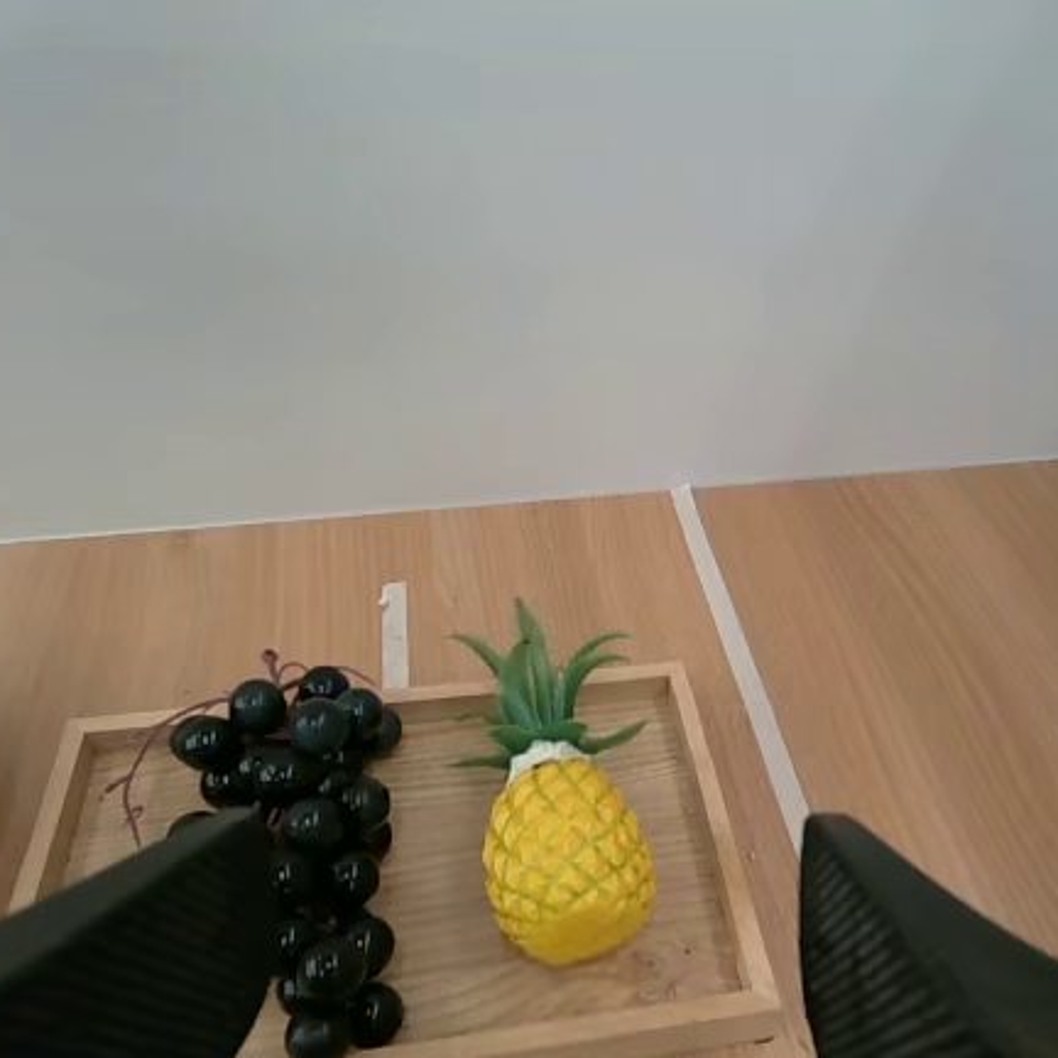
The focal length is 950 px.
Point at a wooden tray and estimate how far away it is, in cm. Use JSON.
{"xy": [493, 1015], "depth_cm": 32.8}
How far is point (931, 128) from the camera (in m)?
0.435
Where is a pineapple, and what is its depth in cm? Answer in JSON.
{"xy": [569, 858], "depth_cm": 30.9}
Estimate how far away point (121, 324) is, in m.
0.428
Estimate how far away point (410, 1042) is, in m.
0.319
